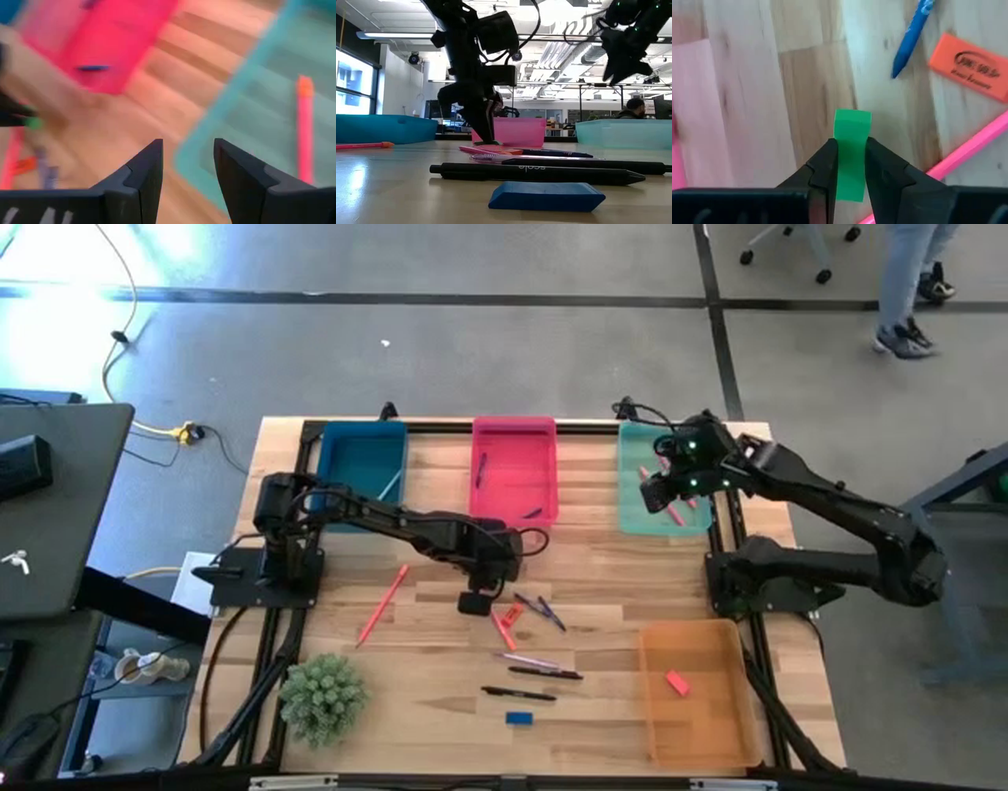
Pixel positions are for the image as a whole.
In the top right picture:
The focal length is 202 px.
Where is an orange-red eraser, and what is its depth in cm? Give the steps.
Pixel: (975, 59)
Edges: (968, 87), (984, 49)
Size in the image = √((984 - 968)² + (87 - 49)²) = 41 px
Actual size ≈ 2.1 cm
Distance = focal length × actual size / size in the image = 202 × 2.1 / 41 = 10.3 cm
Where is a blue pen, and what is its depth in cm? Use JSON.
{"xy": [912, 34], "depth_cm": 11.2}
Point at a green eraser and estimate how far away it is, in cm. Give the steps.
Pixel: (851, 140)
Edges: (846, 200), (853, 109)
Size in the image = √((853 - 846)² + (200 - 109)²) = 91 px
Actual size ≈ 4.6 cm
Distance = focal length × actual size / size in the image = 202 × 4.6 / 91 = 10.2 cm
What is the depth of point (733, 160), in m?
0.130
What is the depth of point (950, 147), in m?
0.115
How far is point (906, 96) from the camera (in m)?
0.117
